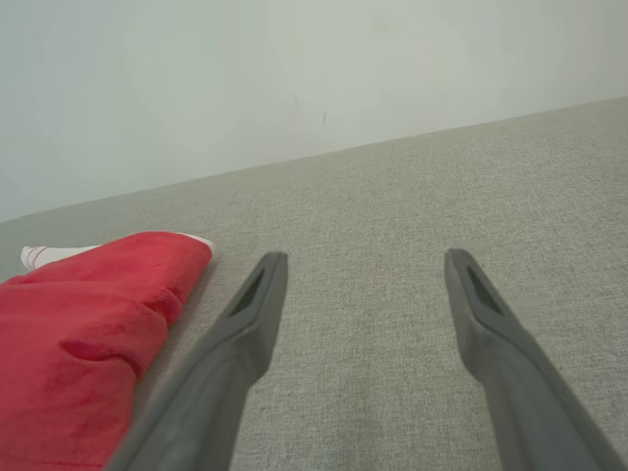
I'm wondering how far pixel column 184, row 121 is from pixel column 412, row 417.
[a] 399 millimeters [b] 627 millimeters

[b]

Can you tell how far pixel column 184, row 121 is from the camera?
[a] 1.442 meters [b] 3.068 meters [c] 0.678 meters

[c]

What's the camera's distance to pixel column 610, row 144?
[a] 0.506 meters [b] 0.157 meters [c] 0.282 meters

[c]

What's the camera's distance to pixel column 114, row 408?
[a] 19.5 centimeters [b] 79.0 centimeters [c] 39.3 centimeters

[a]

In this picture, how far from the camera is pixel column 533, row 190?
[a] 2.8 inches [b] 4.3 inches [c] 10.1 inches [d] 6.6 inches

[c]

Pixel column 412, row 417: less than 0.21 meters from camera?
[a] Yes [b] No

[a]

